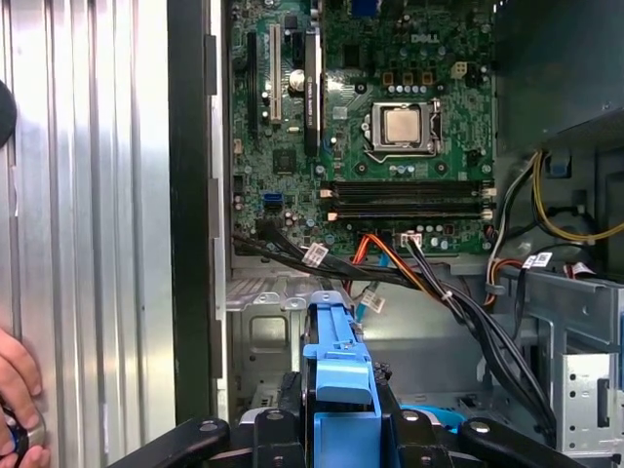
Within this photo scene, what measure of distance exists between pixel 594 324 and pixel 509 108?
8.03 inches

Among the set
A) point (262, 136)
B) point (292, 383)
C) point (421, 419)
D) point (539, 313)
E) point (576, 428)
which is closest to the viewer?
point (421, 419)

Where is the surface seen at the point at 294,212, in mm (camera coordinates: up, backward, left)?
(24, -354, 16)

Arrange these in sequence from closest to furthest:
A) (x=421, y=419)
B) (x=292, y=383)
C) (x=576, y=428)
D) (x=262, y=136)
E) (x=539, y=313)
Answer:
(x=421, y=419)
(x=292, y=383)
(x=576, y=428)
(x=539, y=313)
(x=262, y=136)

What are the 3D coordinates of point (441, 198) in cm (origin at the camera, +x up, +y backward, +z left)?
(3.7, -35.8, -12.0)

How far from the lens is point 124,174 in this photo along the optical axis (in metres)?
0.368

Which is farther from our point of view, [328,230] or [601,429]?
[328,230]

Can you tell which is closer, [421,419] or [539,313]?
[421,419]

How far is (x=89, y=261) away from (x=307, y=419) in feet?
1.078

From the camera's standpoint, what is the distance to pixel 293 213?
354 mm

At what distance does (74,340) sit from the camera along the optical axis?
1.215 ft

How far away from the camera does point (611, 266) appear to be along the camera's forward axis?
1.153ft

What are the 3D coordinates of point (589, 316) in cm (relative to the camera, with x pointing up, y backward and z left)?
(-5.0, -24.2, -17.6)

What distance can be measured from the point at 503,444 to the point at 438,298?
21.6cm

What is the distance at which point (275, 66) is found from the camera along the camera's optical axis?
34.7 cm

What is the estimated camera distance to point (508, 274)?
0.327 metres

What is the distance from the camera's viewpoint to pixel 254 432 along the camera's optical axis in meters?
0.100

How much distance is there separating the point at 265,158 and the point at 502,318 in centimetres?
24.7

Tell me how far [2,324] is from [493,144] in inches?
19.79

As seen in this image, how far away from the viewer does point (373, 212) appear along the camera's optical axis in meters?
0.350

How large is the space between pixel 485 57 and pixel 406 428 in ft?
1.200

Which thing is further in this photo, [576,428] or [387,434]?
[576,428]

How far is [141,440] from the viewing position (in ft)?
1.229
